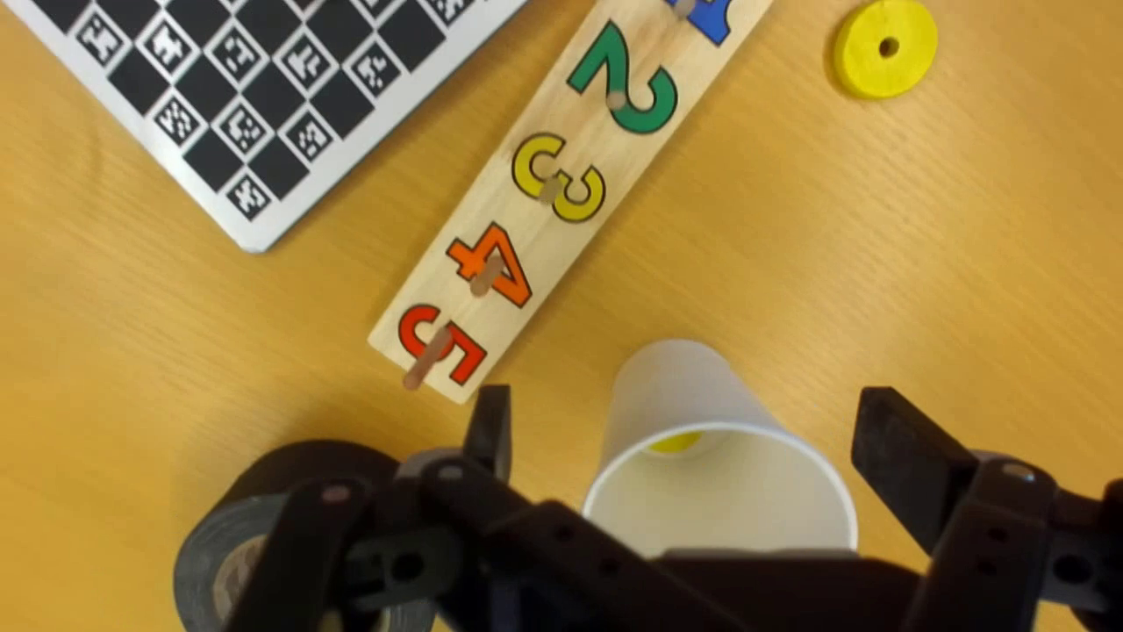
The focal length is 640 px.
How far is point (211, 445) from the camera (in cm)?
33.0
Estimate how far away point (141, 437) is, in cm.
32.9
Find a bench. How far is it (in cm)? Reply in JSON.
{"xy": [789, 262], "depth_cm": 28.8}
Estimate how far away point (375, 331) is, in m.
0.29
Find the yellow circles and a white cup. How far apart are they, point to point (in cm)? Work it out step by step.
Yellow circles: pixel (889, 69), depth ≈ 25.2 cm
White cup: pixel (676, 385), depth ≈ 23.2 cm
Difference across the image ≈ 14.9 cm
Depth difference = 25.2 − 23.2 = 2.0 cm
Straight-line distance = √(difference across the image² + depth difference²) = √(14.9² + 2.0²) = 15.0 cm
